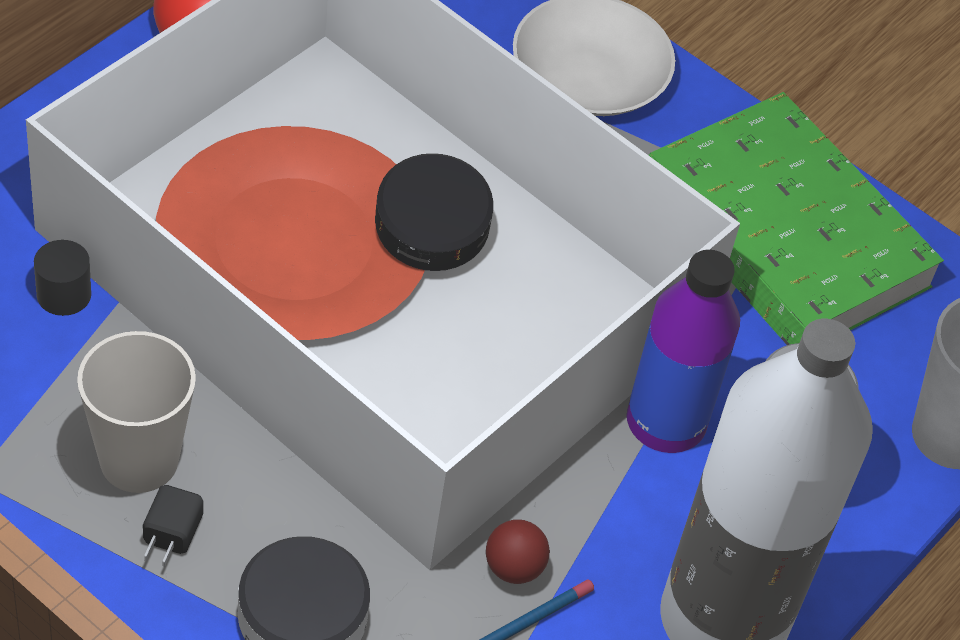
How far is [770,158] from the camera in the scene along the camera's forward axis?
1.727 metres

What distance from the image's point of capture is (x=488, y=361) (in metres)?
1.620

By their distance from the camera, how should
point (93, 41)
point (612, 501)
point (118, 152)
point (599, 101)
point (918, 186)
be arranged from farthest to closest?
point (918, 186), point (93, 41), point (599, 101), point (118, 152), point (612, 501)

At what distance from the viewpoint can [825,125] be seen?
305.7cm

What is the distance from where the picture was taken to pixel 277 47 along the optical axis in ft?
5.746

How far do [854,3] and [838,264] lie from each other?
1.613m

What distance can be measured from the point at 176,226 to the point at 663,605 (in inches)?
17.90

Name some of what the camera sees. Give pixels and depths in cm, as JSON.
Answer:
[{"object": "cup", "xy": [137, 393], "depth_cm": 152.8}, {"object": "bowl", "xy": [597, 53], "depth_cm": 181.6}]

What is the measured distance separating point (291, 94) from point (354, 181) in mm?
106

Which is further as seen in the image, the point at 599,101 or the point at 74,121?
the point at 599,101

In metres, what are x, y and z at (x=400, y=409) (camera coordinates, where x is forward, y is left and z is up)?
(1.587, 0.056, -0.063)

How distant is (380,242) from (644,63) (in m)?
0.288

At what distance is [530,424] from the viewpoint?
148.8 centimetres

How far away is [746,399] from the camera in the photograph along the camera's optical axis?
4.320 feet

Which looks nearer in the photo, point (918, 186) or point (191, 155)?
point (191, 155)

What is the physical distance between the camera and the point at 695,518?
55.48 inches

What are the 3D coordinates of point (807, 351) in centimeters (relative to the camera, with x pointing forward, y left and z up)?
(126.7, -18.4, -1.8)

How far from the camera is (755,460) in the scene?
131.0cm
